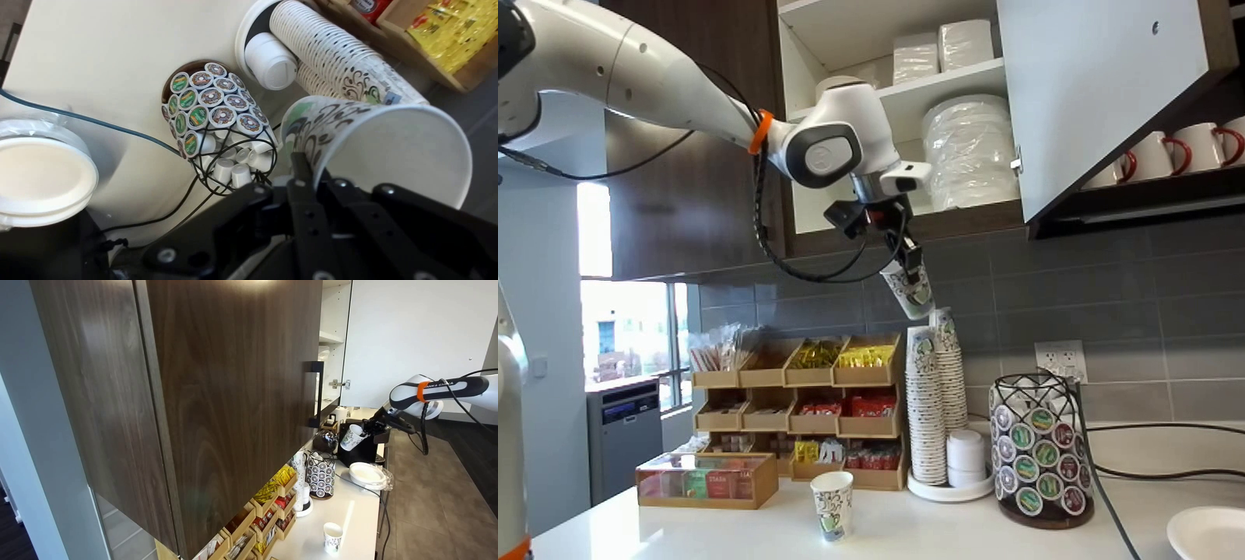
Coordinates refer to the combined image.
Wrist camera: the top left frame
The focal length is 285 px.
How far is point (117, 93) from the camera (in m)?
0.619
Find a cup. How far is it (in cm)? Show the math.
Position in the image: (385, 144)
Opposite edges: (281, 135), (472, 160)
Apparent span = √((472 − 281)² + (160 − 135)²) = 193 px
Real span ≈ 11.2 cm
Distance = focal length × real span / apparent span = 285 × 11.2 / 193 = 16.5 cm
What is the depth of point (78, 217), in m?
0.743
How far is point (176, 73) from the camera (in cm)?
63.0
